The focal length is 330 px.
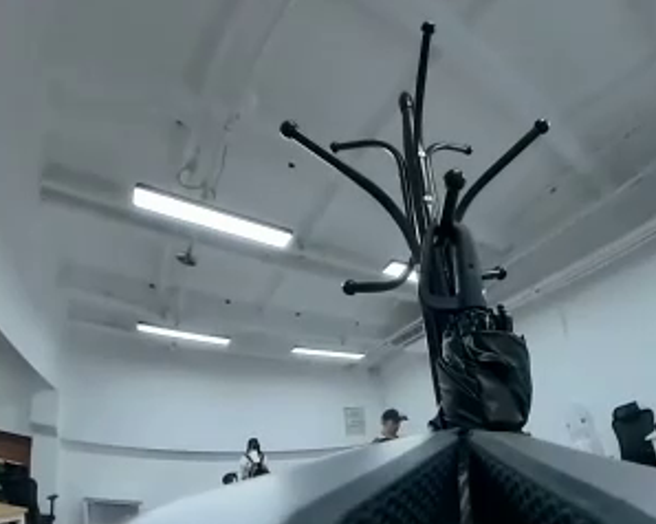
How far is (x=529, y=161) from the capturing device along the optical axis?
1996 millimetres

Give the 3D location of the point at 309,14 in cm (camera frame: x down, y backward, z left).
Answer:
(-119.6, -149.4, 17.8)

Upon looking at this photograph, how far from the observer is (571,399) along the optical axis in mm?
2446

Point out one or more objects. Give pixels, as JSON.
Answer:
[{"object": "coat rack", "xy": [425, 179]}, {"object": "umbrella", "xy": [476, 366]}]

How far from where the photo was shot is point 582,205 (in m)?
2.231

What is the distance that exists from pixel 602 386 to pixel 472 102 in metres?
2.771

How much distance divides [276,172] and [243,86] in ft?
2.021

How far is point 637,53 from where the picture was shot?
118.9 centimetres

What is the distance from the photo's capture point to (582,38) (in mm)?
1257

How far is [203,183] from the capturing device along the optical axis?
242.1cm

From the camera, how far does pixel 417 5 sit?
137.4 cm

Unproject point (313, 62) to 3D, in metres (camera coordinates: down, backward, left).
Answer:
(-1.045, -1.697, 0.136)

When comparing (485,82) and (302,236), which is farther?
(302,236)

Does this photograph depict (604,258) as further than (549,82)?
Yes

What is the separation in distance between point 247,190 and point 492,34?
1.845m

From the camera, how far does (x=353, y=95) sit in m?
1.821

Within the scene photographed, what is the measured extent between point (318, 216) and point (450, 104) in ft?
4.204
